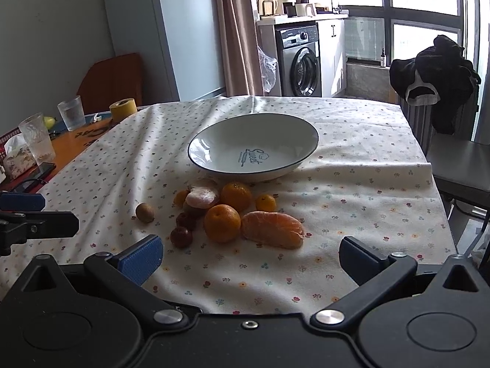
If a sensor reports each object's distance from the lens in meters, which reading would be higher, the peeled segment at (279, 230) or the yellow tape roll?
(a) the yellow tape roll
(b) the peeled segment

a

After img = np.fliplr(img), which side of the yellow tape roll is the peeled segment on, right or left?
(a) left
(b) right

a

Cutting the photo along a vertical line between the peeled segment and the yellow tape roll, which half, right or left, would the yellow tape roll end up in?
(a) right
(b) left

b

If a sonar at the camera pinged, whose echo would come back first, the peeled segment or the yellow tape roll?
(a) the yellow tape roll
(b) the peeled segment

b

